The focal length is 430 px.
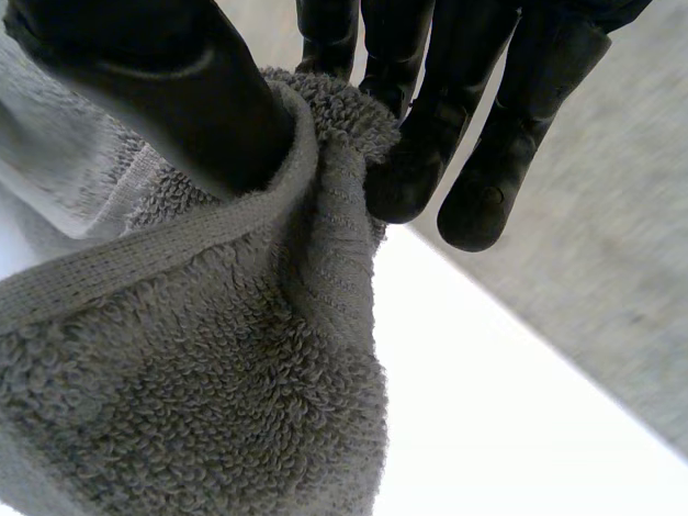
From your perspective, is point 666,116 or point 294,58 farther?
point 294,58

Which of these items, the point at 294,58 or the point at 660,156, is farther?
the point at 294,58

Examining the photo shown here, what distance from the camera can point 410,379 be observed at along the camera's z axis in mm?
456

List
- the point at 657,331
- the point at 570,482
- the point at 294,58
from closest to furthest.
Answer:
the point at 570,482 → the point at 657,331 → the point at 294,58

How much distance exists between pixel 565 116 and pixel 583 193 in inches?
4.06

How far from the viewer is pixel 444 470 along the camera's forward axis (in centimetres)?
39.5

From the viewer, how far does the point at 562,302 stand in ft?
2.011

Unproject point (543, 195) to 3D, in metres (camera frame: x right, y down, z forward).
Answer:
(0.275, -0.085, 0.596)

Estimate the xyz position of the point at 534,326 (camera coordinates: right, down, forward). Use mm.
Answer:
(281, 101, 640)

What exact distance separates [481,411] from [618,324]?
258 millimetres

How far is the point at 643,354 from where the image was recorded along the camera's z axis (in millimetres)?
571

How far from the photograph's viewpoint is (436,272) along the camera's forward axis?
0.643 metres

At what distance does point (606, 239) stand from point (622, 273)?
1.92 inches

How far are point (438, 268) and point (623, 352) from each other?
0.269 m

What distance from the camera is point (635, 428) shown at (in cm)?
56.9

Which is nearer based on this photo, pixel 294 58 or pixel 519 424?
pixel 519 424

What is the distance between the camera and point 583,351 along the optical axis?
0.611 metres

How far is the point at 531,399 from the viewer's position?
520 millimetres

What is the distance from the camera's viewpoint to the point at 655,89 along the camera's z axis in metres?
0.507

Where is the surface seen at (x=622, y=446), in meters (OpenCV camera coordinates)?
(0.339, 0.229, 0.528)

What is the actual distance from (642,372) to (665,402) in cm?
4.4

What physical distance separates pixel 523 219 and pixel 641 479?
0.341 metres

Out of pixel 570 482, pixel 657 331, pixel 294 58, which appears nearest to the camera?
pixel 570 482
